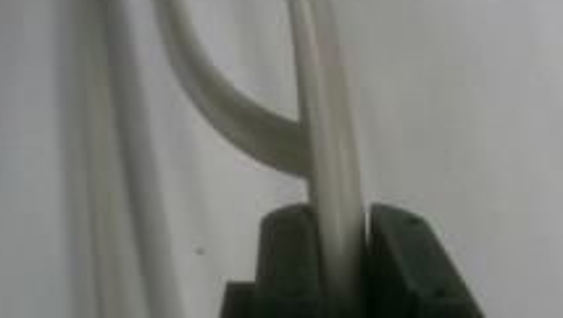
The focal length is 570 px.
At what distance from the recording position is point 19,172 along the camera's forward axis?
0.191 metres

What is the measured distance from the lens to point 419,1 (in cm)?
25.8

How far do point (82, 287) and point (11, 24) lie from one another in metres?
0.096

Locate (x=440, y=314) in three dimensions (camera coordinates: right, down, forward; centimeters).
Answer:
(1.9, 1.9, 6.8)

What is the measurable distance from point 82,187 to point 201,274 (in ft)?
0.164

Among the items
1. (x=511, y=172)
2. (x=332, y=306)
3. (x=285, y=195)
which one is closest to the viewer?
(x=332, y=306)

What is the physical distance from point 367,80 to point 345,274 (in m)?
0.159

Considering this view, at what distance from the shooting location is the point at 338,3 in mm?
246

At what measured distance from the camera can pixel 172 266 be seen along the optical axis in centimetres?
19.4

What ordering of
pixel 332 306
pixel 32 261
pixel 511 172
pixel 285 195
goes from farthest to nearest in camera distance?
pixel 511 172, pixel 285 195, pixel 32 261, pixel 332 306

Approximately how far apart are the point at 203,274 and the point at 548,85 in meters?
0.179

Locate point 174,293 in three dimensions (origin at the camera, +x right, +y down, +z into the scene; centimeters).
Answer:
(-3.6, 4.6, 19.1)

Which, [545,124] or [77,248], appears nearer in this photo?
[77,248]

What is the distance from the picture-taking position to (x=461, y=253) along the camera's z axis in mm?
225

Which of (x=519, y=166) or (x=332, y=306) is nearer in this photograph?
(x=332, y=306)

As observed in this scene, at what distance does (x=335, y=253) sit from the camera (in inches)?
3.52

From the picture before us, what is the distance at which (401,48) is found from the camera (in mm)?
248

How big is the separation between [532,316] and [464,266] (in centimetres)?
3.6

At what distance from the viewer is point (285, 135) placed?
0.315 ft

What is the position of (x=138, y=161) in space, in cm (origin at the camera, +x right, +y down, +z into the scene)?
(-5.0, 0.1, 20.3)

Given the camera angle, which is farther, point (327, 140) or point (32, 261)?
point (32, 261)

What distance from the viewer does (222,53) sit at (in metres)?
0.224

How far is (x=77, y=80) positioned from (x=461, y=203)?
6.10 inches
